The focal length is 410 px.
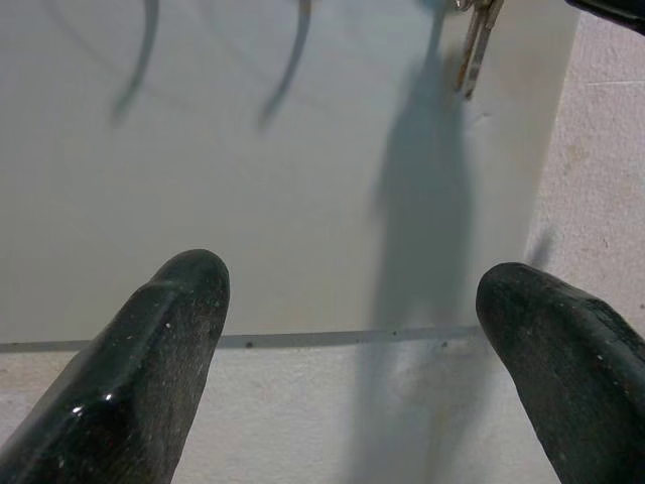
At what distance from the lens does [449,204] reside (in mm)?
219

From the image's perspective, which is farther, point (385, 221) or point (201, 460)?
point (201, 460)

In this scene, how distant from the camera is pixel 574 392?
6.7cm

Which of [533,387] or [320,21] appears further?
[320,21]

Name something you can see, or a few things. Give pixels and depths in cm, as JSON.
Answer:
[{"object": "keys", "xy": [476, 45], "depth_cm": 19.0}]

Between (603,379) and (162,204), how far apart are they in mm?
187

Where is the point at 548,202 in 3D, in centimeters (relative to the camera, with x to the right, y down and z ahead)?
(12.5, -2.4, 23.1)

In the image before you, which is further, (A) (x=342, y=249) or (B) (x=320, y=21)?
(A) (x=342, y=249)

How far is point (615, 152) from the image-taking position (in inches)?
8.95

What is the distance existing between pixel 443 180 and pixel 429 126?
0.097ft

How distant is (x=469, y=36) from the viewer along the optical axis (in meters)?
0.188

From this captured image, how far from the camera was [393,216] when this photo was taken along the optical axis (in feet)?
0.712

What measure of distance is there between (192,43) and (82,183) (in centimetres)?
8.2

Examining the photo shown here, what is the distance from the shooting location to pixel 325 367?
0.254m

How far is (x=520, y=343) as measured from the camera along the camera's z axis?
3.30 inches

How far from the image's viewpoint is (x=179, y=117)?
0.610 feet

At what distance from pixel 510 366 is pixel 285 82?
0.498ft

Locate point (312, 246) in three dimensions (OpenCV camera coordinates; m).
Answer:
(-0.008, 0.001, 0.217)
